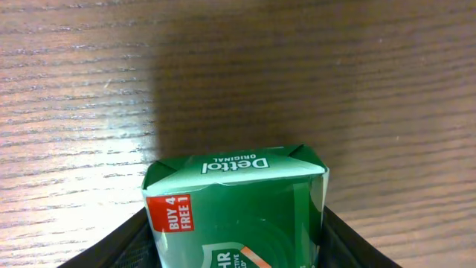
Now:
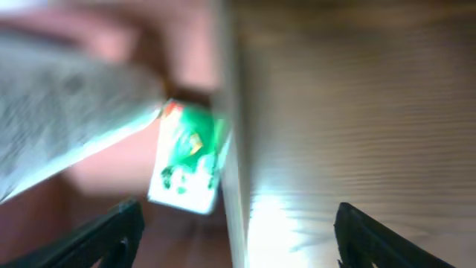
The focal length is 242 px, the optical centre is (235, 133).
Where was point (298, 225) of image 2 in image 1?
out of view
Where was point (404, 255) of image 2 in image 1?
on the gripper
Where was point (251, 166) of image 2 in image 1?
out of view
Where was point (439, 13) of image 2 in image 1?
out of view
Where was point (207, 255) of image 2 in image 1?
out of view
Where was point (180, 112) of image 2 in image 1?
out of view
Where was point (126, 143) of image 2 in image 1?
out of view
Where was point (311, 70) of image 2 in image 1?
out of view
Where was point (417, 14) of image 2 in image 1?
out of view
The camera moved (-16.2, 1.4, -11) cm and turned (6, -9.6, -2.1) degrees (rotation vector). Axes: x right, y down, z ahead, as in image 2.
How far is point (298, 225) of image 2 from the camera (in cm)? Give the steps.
In image 1: out of view, so can't triangulate
Depth by eye ≈ 22.9 cm
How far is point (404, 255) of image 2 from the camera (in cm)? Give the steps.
In image 1: it moves with the camera, so can't triangulate
Depth by eye ≈ 5.8 cm
